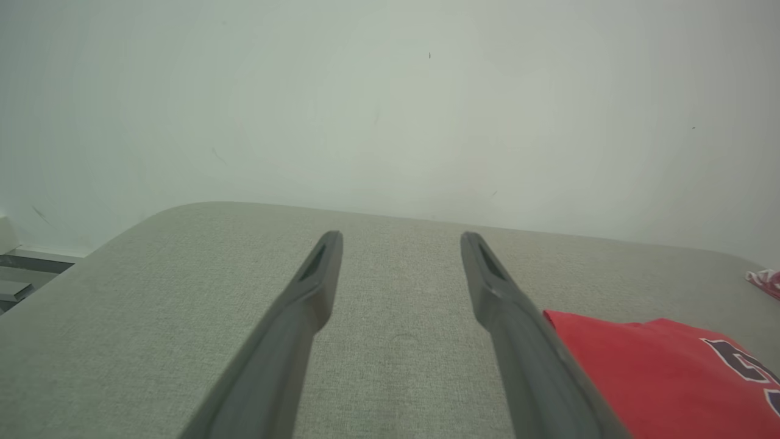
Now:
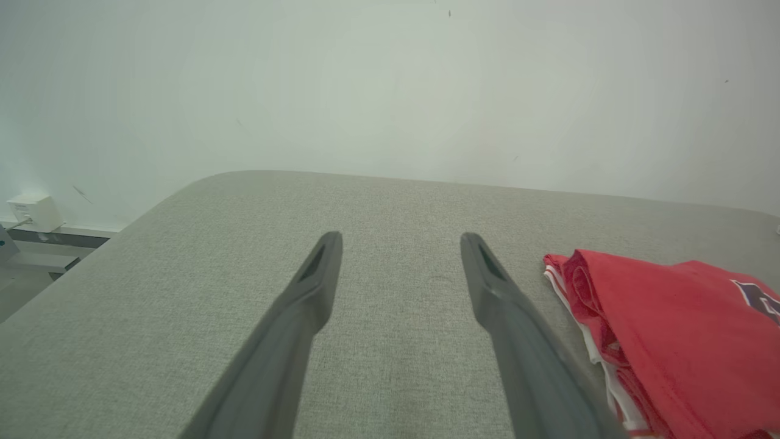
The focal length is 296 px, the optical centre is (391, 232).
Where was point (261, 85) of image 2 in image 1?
[237, 114]
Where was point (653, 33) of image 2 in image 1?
[622, 81]
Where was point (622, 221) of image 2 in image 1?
[595, 267]
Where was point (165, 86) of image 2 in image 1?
[137, 111]
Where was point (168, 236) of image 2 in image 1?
[117, 279]
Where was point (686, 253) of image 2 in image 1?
[658, 304]
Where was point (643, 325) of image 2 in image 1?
[615, 399]
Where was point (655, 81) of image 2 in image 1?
[625, 126]
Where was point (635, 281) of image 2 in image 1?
[606, 347]
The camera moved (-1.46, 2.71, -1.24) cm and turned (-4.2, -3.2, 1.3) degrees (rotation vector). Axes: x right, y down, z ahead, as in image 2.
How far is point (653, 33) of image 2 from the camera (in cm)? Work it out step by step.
In image 1: (622, 81)
Lens distortion: too large to triangulate
Depth by eye ≈ 49.9 cm
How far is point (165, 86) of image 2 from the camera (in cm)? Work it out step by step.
In image 1: (137, 111)
Lens distortion: too large to triangulate
Depth by eye ≈ 56.9 cm
